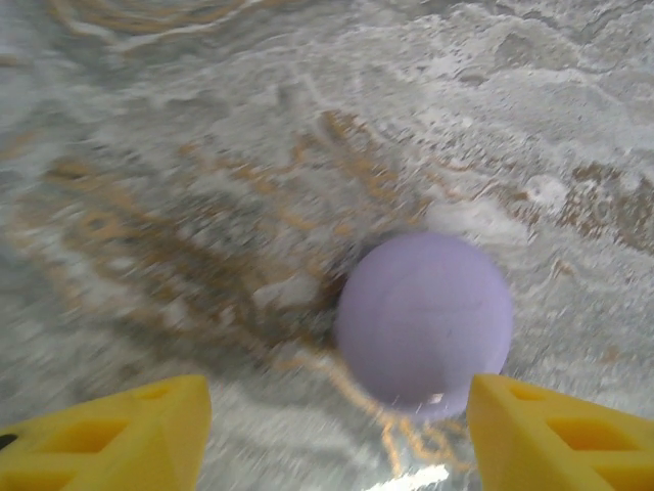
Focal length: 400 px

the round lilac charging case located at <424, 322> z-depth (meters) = 0.10
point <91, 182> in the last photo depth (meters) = 0.10
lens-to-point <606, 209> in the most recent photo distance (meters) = 0.15
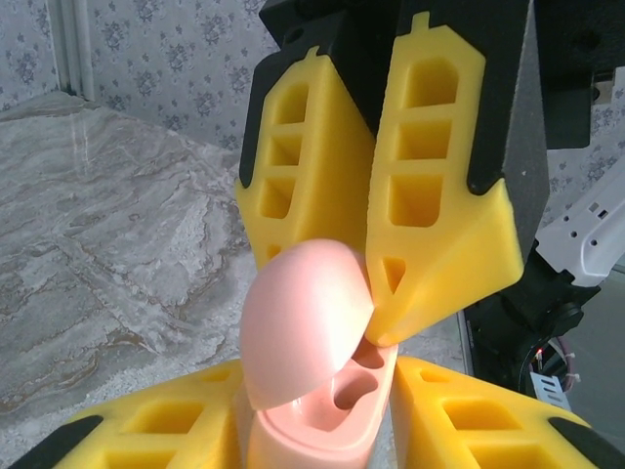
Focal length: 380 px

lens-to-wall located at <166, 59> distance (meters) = 0.67
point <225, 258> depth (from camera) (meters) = 0.47
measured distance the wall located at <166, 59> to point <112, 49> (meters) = 0.10
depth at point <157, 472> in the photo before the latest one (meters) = 0.07
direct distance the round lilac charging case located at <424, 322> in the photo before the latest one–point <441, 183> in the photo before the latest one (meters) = 0.05
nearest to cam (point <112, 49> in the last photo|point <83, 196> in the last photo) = point <83, 196> in the last photo
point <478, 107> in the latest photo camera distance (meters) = 0.06
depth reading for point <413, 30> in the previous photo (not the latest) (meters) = 0.12
